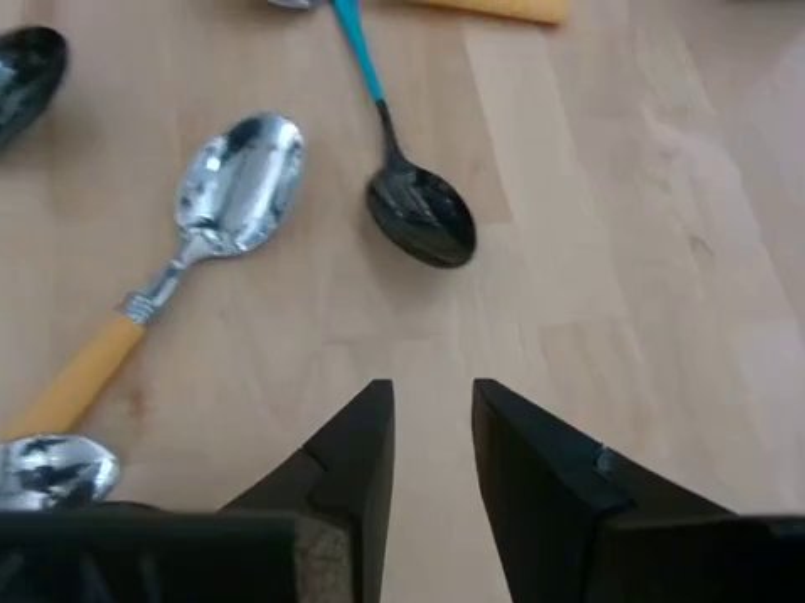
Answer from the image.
How far to the left or right of where the gripper is pointing is the orange-handled silver spoon at (182, 228)?
A) right 8.5 cm B) left 8.5 cm
B

The blue-handled black spoon at (413, 201) is how far from the camera?
A) 21.3 cm B) 48.2 cm C) 32.0 cm D) 14.2 cm
A

Given the gripper's current pointing direction, how far ahead of the fingertips is the orange-handled silver spoon at (182, 228)?
A) 10.8 cm B) 19.4 cm
A

